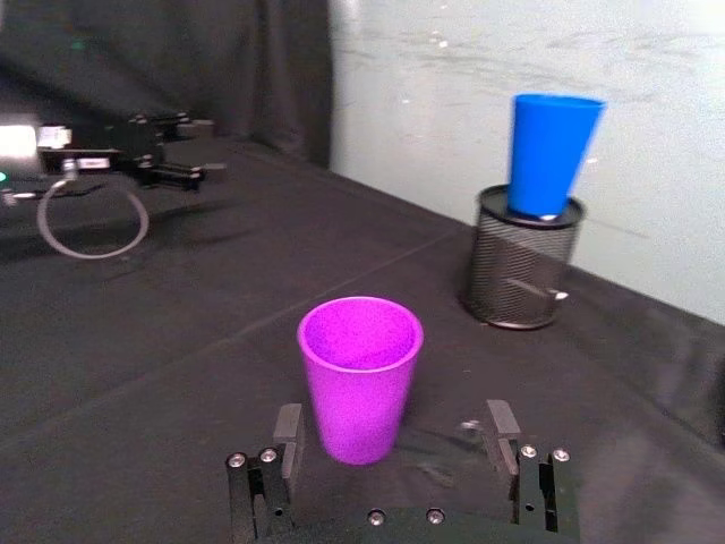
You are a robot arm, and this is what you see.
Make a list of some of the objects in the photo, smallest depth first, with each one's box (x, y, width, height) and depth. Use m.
- purple plastic cup: [298, 297, 126, 168], 0.280 m
- blue plastic cup: [509, 94, 96, 122], 0.304 m
- black mesh pencil holder: [461, 186, 124, 144], 0.343 m

